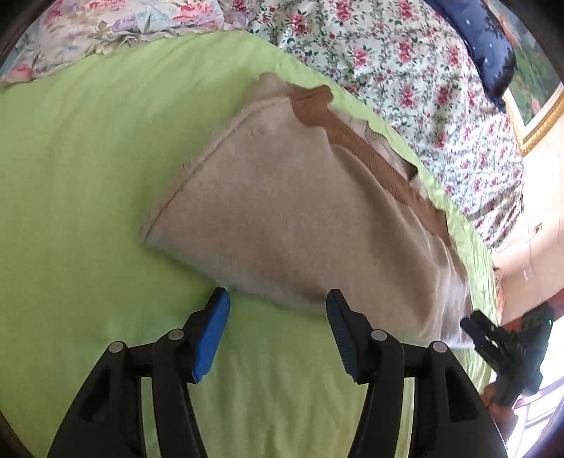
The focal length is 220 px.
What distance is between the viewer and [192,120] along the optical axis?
16.2 centimetres

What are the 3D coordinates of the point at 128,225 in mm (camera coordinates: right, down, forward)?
(-86, -6, 104)

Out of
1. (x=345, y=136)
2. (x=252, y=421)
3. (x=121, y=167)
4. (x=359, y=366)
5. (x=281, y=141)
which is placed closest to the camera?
(x=359, y=366)

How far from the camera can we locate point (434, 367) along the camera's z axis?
53 mm

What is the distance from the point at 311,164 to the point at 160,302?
0.150 metres

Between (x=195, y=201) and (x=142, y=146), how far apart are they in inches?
2.89

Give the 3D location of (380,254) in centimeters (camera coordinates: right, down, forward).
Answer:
(8.8, 1.5, 17.2)

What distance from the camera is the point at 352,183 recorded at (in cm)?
19.3

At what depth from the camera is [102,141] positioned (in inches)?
4.37

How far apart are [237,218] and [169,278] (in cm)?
5.1

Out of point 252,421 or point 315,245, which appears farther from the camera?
point 315,245

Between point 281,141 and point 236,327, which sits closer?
point 236,327

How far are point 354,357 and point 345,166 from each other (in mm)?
180

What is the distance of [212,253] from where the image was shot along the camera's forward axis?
0.114 metres

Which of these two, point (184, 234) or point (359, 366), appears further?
point (184, 234)

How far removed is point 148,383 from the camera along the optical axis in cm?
7.9

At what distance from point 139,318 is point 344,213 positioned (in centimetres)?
16.0

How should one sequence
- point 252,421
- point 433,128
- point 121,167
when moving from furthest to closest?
point 433,128 → point 121,167 → point 252,421

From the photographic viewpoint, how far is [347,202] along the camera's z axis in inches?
6.96

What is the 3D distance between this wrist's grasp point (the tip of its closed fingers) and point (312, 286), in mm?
22

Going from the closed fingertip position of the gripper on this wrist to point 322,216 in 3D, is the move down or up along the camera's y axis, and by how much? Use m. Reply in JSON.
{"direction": "up", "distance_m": 0.050}

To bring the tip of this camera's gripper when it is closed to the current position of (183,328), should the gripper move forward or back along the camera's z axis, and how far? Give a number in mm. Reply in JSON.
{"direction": "back", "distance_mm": 51}

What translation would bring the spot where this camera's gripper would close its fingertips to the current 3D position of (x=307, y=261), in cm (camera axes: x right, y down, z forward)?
(1.8, -1.9, 0.4)

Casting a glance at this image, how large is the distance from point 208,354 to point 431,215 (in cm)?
41.9

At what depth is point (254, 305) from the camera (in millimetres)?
123

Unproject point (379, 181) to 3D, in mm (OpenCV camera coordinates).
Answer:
(130, -70, 250)

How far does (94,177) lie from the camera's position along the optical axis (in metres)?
0.101
